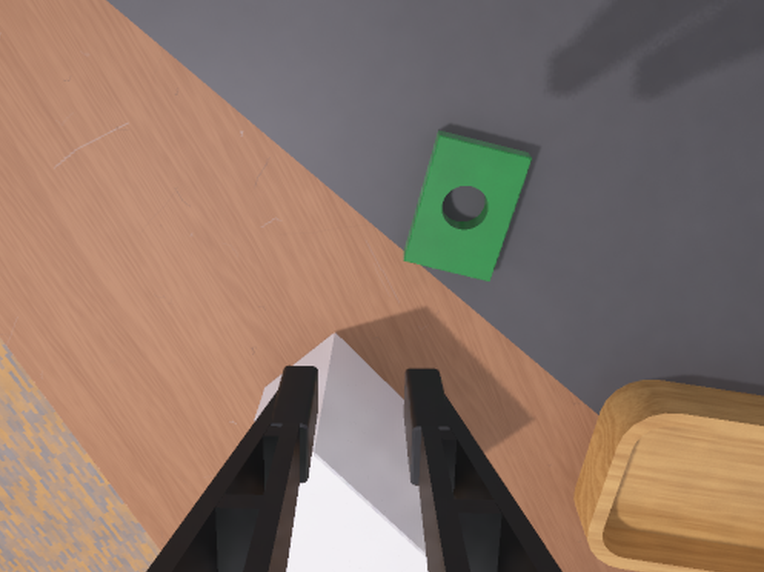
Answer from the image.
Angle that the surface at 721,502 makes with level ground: 0 deg
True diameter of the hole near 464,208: 0.8 inches
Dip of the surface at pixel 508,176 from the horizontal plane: 0 deg
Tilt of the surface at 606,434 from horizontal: 90 deg
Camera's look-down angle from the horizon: 65 deg
